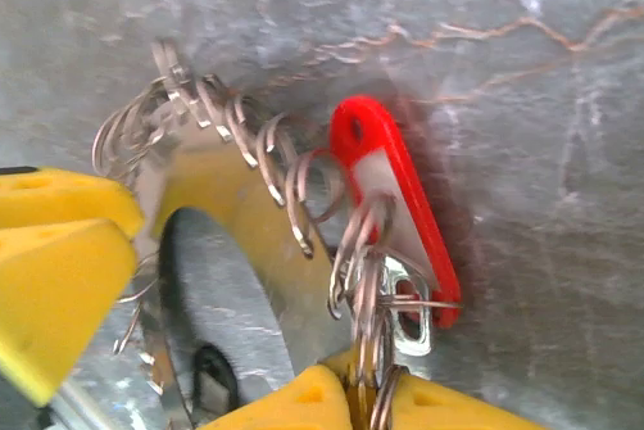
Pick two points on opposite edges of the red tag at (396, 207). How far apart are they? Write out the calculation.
Actual size: about 4.2 cm
Opposite edges: (346, 101), (440, 299)
Size in pixels = sqrt((440 - 346)^2 + (299 - 101)^2) = 219 px
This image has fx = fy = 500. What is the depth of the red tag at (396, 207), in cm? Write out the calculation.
Distance = focal length * actual size / size in pixels = 500 * 4.2 / 219 = 9.6 cm
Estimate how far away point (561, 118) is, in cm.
7.8
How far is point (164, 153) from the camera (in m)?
0.129
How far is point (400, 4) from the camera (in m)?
0.090
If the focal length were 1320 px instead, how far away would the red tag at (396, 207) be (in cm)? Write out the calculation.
Distance = focal length * actual size / size in pixels = 1320 * 4.2 / 219 = 25.3 cm
